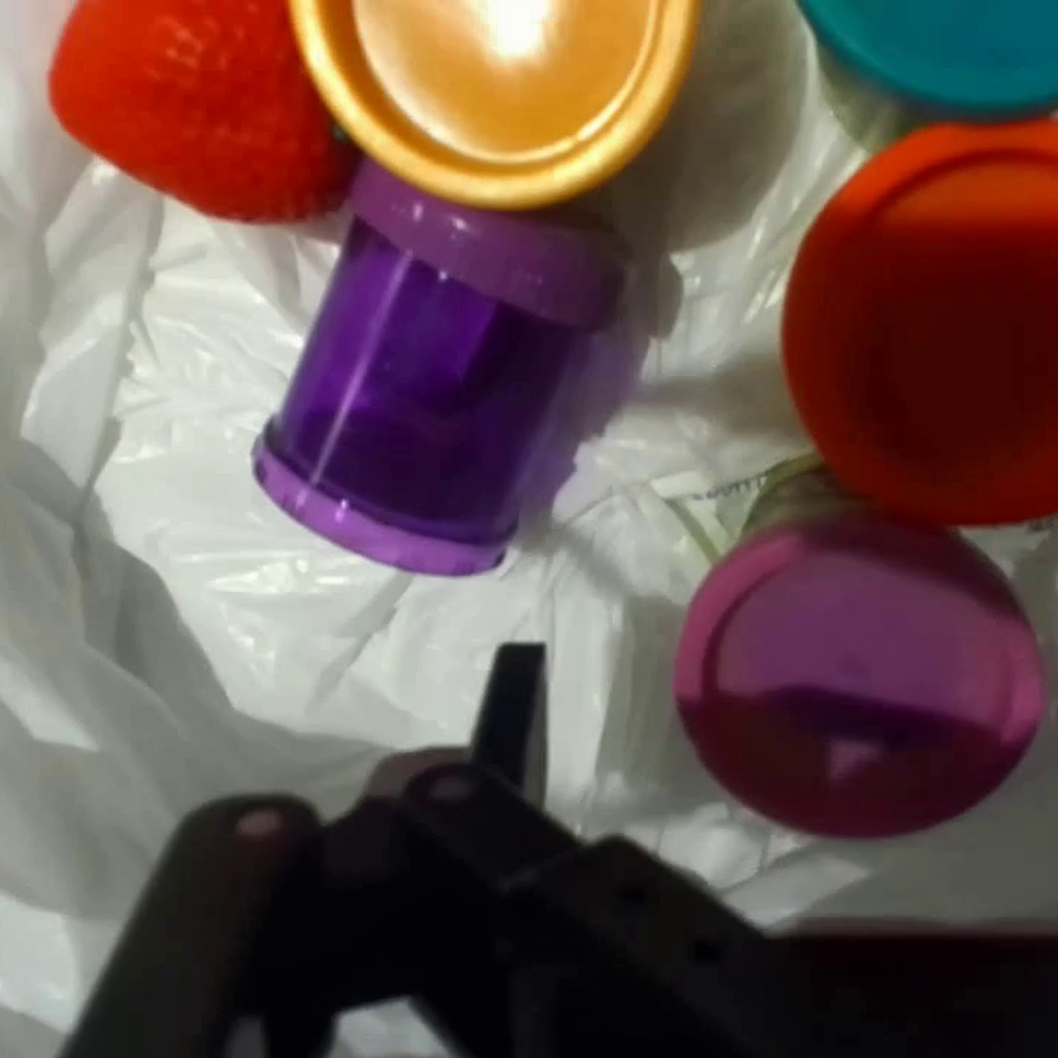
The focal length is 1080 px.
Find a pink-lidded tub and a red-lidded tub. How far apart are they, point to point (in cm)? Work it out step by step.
Pink-lidded tub: pixel (858, 685), depth ≈ 16.0 cm
Red-lidded tub: pixel (994, 322), depth ≈ 14.2 cm
Gap in the image plane ≈ 5.2 cm
Depth gap = 16.0 - 14.2 = 1.8 cm
Distance = sqrt(gap in the image plane^2 + depth gap^2) = sqrt(5.2^2 + 1.8^2) = 5.5 cm
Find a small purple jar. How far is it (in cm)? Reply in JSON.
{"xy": [432, 398], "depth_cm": 16.6}
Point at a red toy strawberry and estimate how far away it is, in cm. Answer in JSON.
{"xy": [200, 112], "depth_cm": 15.4}
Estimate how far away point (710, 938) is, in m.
0.086
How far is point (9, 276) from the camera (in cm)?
18.9
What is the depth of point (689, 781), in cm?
22.1
